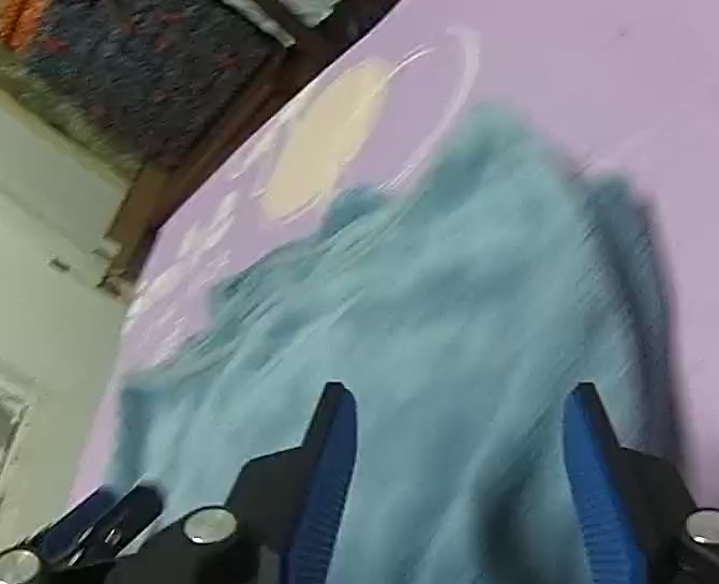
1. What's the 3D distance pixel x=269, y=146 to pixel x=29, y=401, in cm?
around 101.3 cm
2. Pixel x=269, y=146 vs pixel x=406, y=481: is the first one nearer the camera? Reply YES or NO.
NO
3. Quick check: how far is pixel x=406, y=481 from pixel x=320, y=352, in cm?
around 8.1 cm
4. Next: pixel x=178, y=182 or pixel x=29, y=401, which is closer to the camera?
pixel x=29, y=401
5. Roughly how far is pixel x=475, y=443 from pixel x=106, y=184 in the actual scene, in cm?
around 155.7 cm
